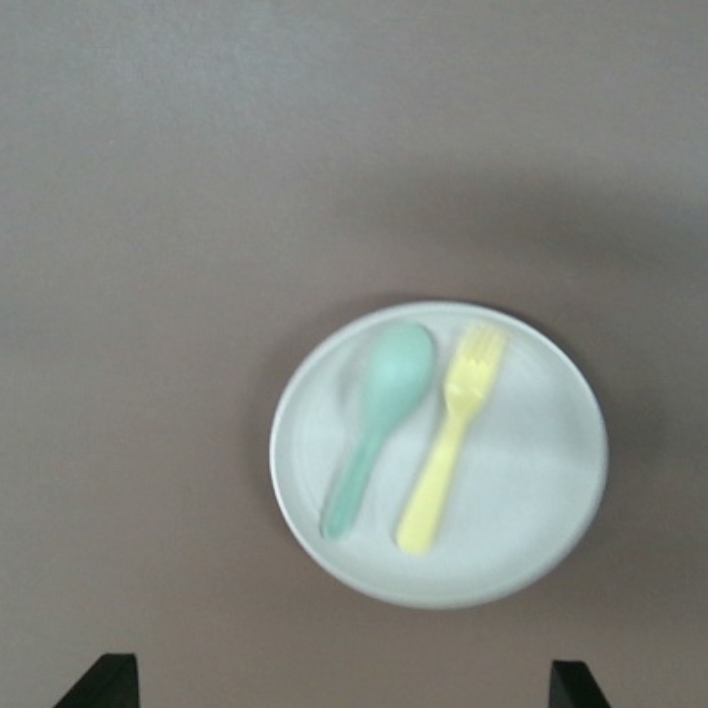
Q1. If the left and right halves of the photo were swapped, would the part of the off-white round plate at (x=523, y=500) end up in the left half?
A1. yes

Q2. If the right half of the photo were blacked out, could you still see the part of the off-white round plate at (x=523, y=500)?
A2. no

